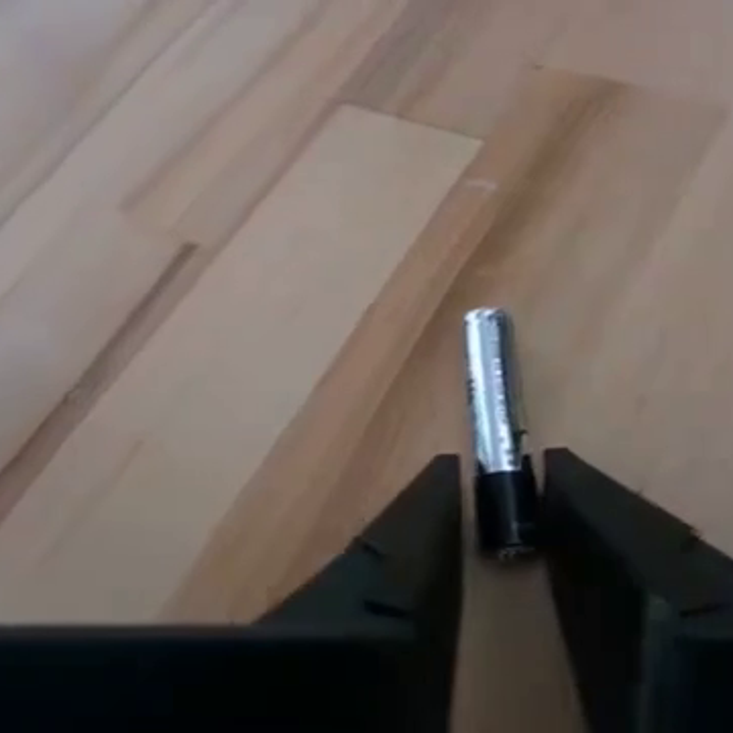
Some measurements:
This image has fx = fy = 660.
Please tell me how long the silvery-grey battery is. 4.6cm
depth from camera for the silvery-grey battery 11.1cm
